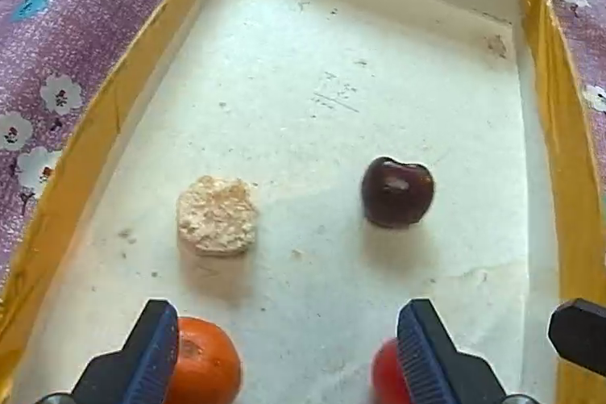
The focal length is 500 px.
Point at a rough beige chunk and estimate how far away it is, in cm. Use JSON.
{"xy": [214, 211], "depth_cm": 17.5}
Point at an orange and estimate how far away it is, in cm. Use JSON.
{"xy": [205, 379], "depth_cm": 13.4}
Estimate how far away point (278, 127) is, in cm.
21.6
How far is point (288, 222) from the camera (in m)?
0.195
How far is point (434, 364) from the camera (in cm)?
9.2
